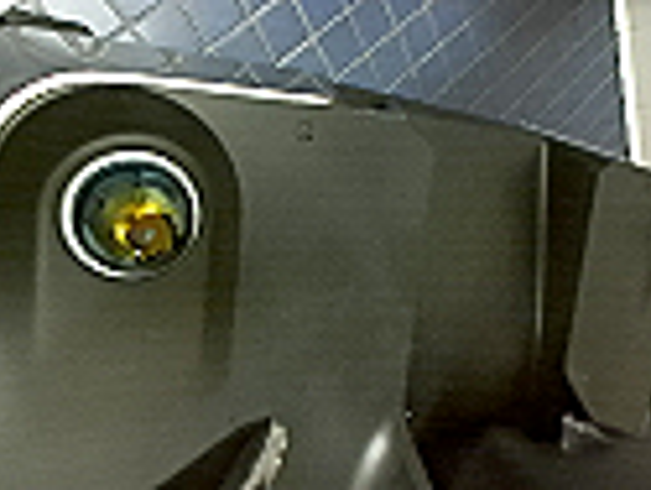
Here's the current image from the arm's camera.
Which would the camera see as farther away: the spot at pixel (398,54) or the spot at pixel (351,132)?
The spot at pixel (398,54).
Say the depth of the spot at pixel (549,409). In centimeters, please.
About 42.2 centimetres.
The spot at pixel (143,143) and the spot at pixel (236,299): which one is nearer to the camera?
The spot at pixel (143,143).
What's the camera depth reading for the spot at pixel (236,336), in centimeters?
About 22.9 centimetres.
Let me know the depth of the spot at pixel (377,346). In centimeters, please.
About 27.8 centimetres.
